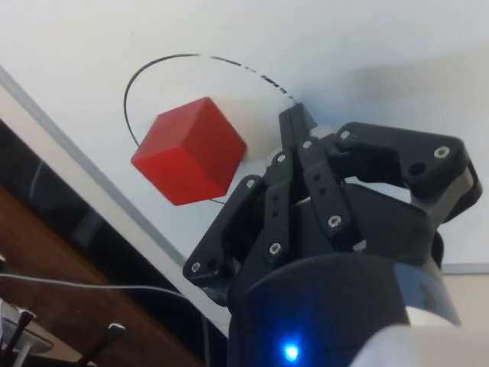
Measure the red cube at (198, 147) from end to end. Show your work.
Actual size ~ 6.5 cm
Opposite edges: (158, 188), (227, 120)
Size in the image = sqrt((227 - 158)**2 + (188 - 120)**2) = 97 px
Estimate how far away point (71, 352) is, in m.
1.204
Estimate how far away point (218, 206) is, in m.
0.408
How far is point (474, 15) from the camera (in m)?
0.218
